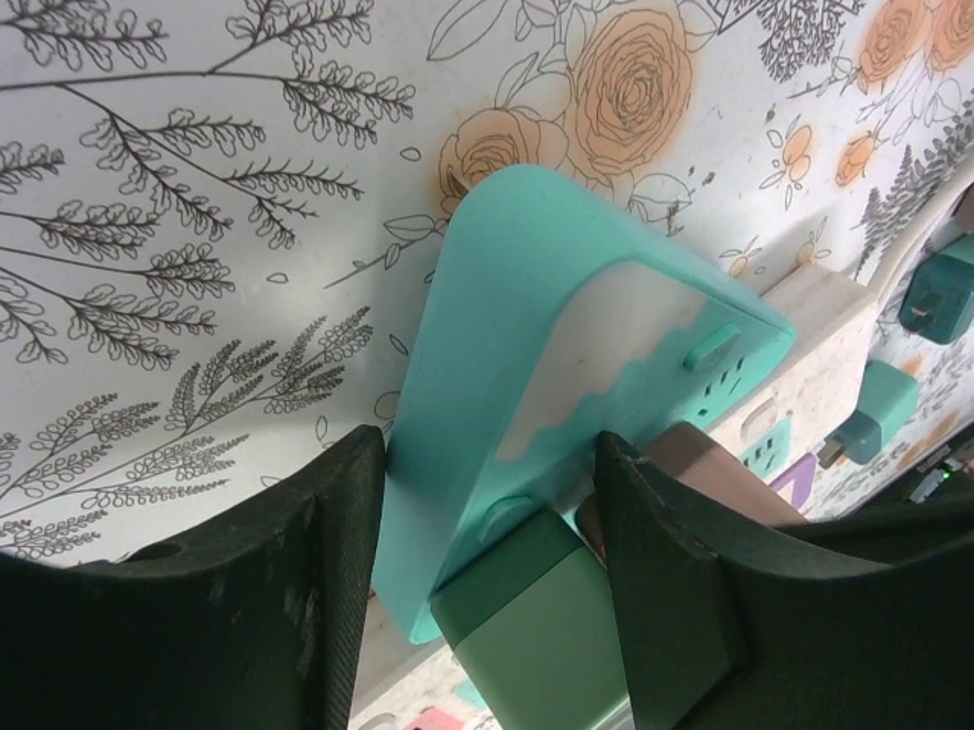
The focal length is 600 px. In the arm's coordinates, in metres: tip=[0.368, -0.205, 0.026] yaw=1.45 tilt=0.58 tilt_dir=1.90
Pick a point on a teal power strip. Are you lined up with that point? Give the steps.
Teal power strip: pixel (502, 306)
Where the gripper would land: (486, 441)
Error right in the image ≈ -0.007 m, ignoring height (the point only appears right of the landing spot because of the viewpoint)
Error up in the image ≈ 0.051 m
Image right, in the arm's axes = (cos(yaw), sin(yaw)) = (cos(1.45), sin(1.45)) = (0.121, 0.993)
Image up, in the arm's axes = (-sin(yaw), cos(yaw)) = (-0.993, 0.121)
Move = error right × image right + error up × image up = -0.007 × (0.121, 0.993) + 0.051 × (-0.993, 0.121) = (-0.051, -0.001) m
Target = tip + move = (0.368, -0.205) + (-0.051, -0.001) = (0.317, -0.206) m
Length of the move = √((-0.051)² + (-0.001)²) = 0.051 m
Lined up (within 0.02 m)? 0.051 ≥ 0.02, so no
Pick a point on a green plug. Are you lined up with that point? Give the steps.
Green plug: pixel (548, 622)
Where the gripper would land: (486, 441)
Error right in the image ≈ -0.007 m, ignoring height (the point only appears right of the landing spot because of the viewpoint)
Error up in the image ≈ -0.021 m
Image right, in the arm's axes = (cos(yaw), sin(yaw)) = (cos(1.45), sin(1.45)) = (0.121, 0.993)
Image up, in the arm's axes = (-sin(yaw), cos(yaw)) = (-0.993, 0.121)
Move = error right × image right + error up × image up = -0.007 × (0.121, 0.993) + (-0.021) × (-0.993, 0.121) = (0.020, -0.009) m
Target = tip + move = (0.368, -0.205) + (0.020, -0.009) = (0.388, -0.214) m
Length of the move = √(0.020² + (-0.009)²) = 0.022 m
Lined up (within 0.02 m)? 0.022 ≥ 0.02, so no
